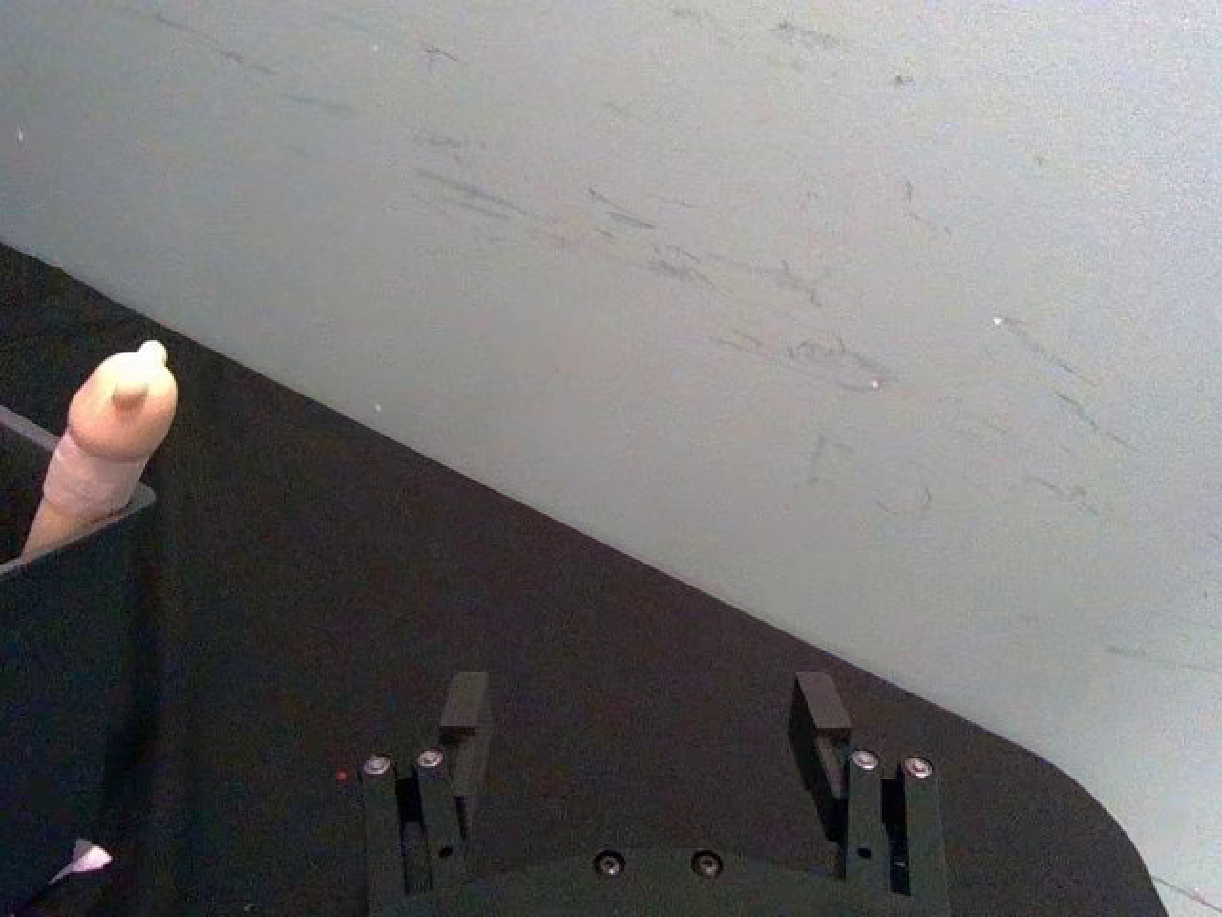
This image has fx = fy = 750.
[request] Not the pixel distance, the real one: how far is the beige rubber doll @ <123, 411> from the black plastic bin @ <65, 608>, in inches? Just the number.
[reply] 1.9
